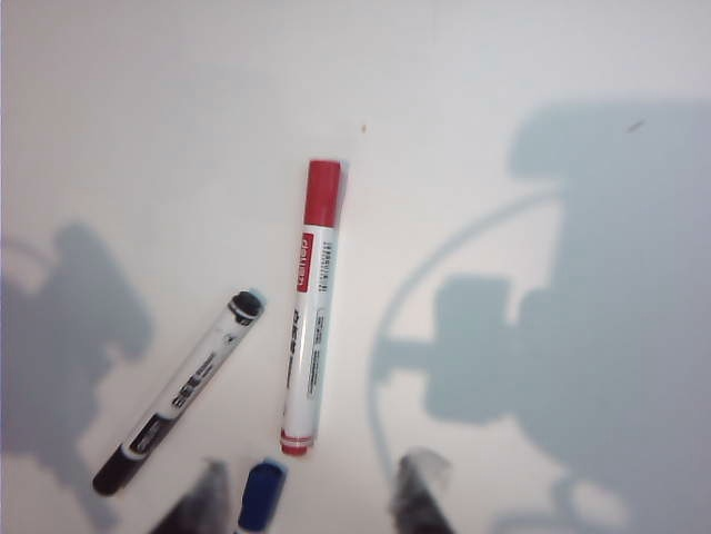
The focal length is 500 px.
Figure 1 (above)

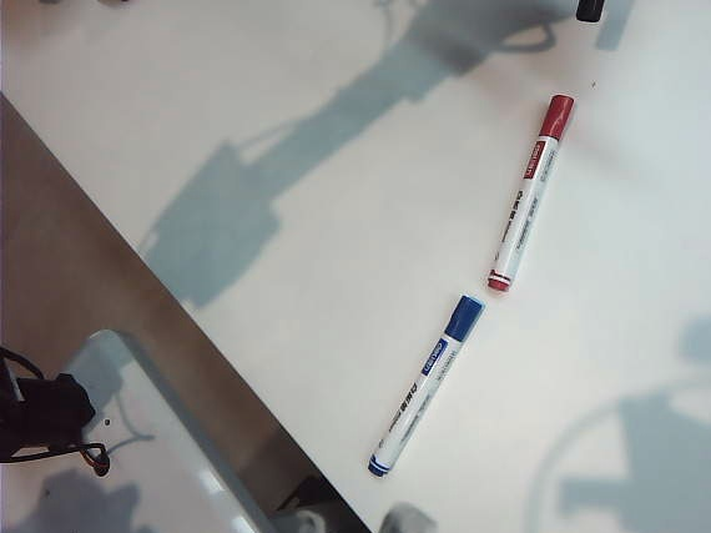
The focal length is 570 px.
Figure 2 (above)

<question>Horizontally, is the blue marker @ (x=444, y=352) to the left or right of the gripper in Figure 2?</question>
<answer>right</answer>
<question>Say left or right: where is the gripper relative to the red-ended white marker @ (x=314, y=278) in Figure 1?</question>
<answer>right</answer>
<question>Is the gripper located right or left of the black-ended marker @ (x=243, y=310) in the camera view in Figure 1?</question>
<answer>right</answer>
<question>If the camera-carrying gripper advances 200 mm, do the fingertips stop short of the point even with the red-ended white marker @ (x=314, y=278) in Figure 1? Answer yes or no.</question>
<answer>no</answer>
